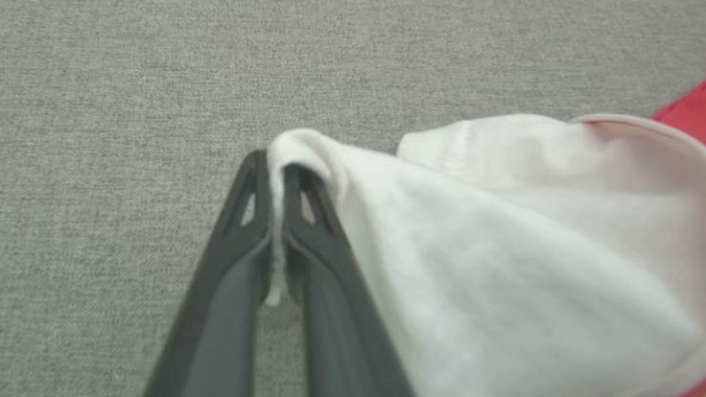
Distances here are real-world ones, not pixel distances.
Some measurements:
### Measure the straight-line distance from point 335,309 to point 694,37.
approx. 227 millimetres

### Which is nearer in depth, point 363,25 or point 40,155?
point 40,155

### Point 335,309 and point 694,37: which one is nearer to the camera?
point 335,309

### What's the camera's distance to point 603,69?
approx. 197 millimetres

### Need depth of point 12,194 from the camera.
approx. 125 millimetres

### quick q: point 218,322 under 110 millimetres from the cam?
yes

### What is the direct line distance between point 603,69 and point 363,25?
approx. 95 millimetres

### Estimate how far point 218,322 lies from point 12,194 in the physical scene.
approx. 103 millimetres

